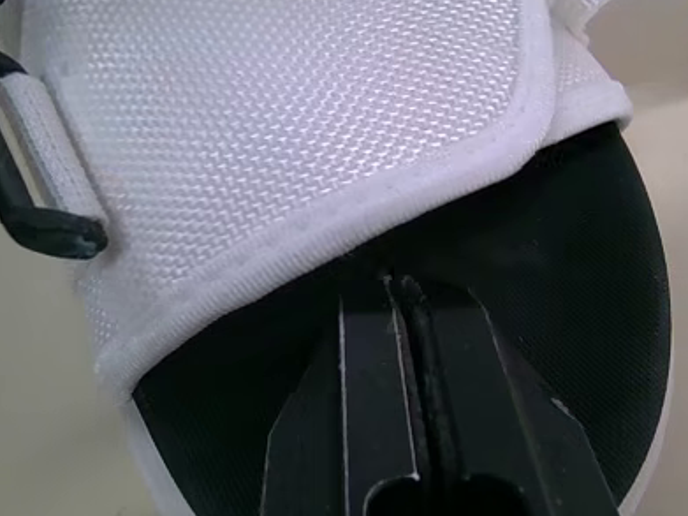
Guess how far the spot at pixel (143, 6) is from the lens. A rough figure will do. 97 mm
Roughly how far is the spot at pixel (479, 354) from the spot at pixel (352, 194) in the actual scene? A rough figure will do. 24 mm
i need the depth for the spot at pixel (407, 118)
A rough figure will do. 86 mm
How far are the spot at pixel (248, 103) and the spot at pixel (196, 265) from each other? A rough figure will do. 22 mm
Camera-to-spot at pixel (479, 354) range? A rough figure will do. 73 mm
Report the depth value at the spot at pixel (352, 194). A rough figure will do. 82 mm
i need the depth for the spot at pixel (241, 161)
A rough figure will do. 85 mm
